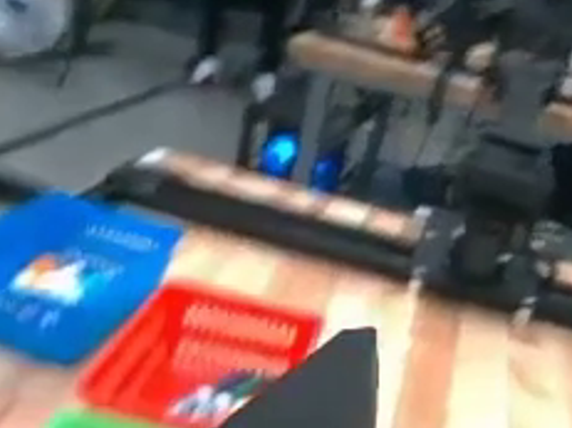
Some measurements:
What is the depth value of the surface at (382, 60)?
Its depth is about 6.7 feet.
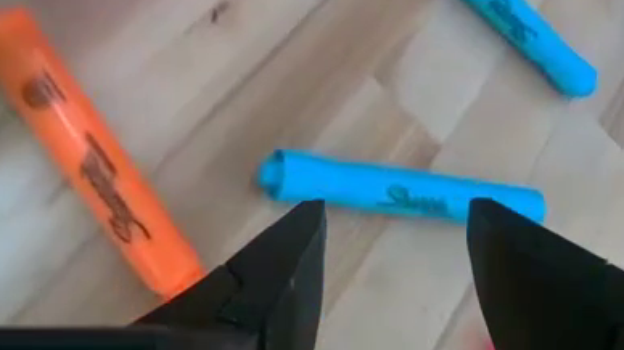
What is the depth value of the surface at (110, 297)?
Its depth is about 0.5 feet.
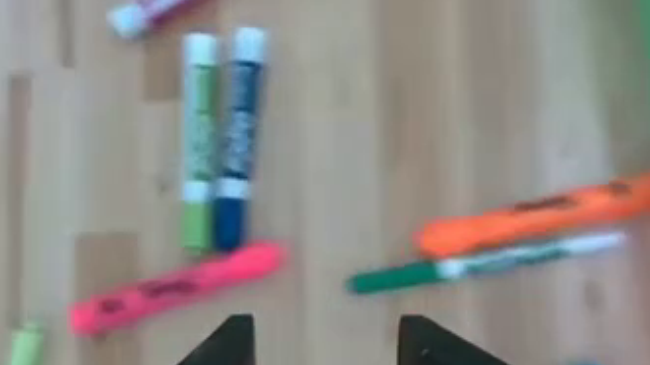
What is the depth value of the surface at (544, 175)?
Its depth is about 1.1 feet.
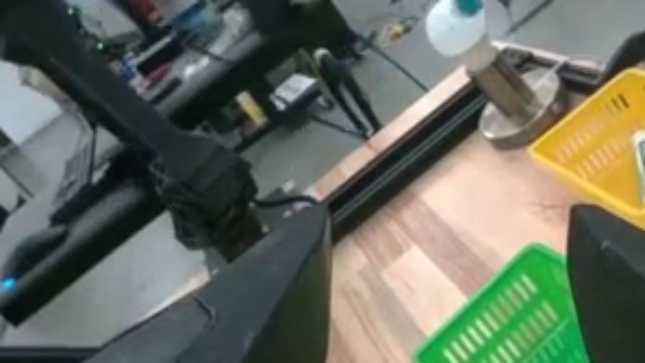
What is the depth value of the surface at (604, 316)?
Its depth is about 0.3 feet.
